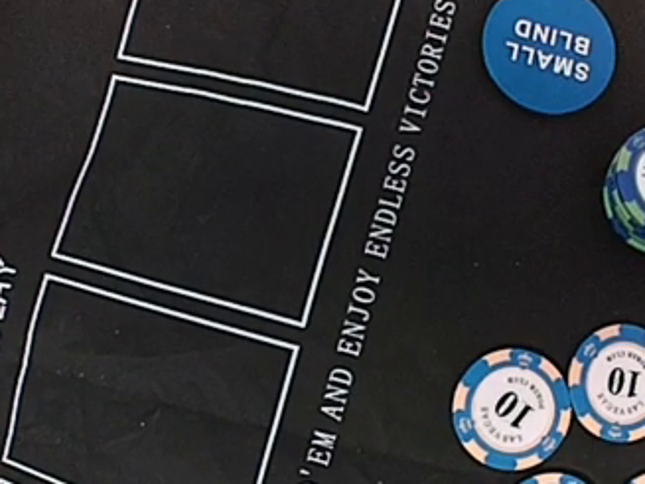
The surface at 87,315 — depth? Answer in cm. Round it.
Answer:
~23 centimeters
What's the z-distance of the surface at 26,427 from the camera? Answer in cm. Round it.
Answer:
~22 centimeters
How far off is the surface at 89,411 from whoever took this picture? Answer in cm. Round it.
Answer:
~22 centimeters
How much distance separates the camera from the surface at 557,16? Answer in cm. Round it.
Answer:
~22 centimeters
Kindly provide the distance between the surface at 79,40 and the surface at 87,315. Answer in cm. Round it.
Answer:
~11 centimeters
